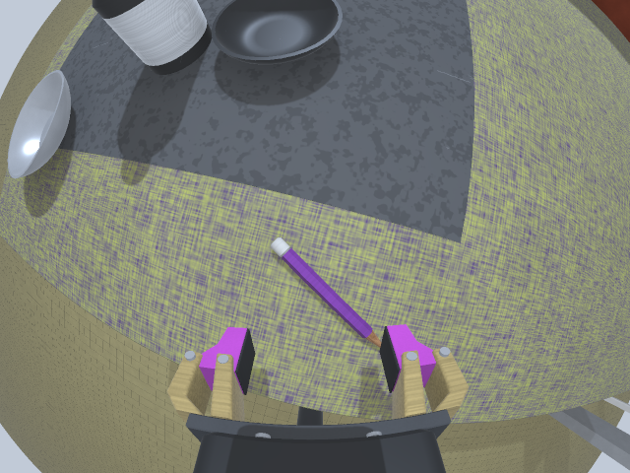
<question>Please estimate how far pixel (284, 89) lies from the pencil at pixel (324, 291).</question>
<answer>About 141 mm, straight-line.</answer>
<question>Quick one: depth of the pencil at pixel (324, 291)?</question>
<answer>Roughly 149 mm.</answer>
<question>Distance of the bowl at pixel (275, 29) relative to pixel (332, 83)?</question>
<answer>Just about 75 mm.</answer>
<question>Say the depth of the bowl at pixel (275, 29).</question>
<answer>I'd say 162 mm.</answer>
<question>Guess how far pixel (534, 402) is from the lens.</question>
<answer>The camera is 150 mm from pixel (534, 402).</answer>
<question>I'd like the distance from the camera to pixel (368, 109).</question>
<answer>The camera is 162 mm from pixel (368, 109).</answer>
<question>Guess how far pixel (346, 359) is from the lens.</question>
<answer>That's 155 mm.</answer>
